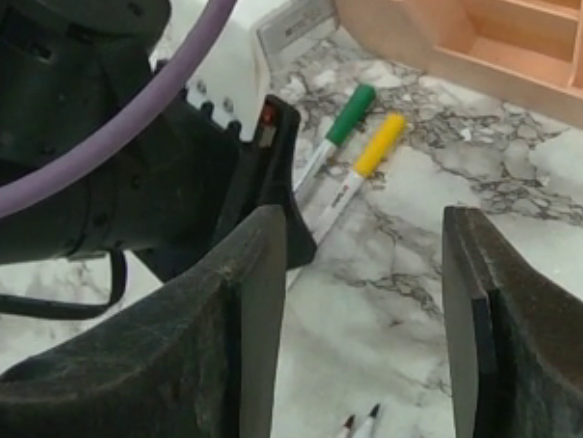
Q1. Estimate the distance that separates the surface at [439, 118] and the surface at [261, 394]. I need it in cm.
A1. about 33.5 cm

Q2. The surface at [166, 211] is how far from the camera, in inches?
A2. about 12.6 in

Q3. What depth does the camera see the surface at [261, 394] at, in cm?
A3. about 12.4 cm

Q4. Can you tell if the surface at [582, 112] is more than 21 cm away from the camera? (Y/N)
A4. Y

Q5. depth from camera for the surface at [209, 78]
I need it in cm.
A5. about 32.3 cm

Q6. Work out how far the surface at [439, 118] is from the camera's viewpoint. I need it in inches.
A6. about 17.1 in

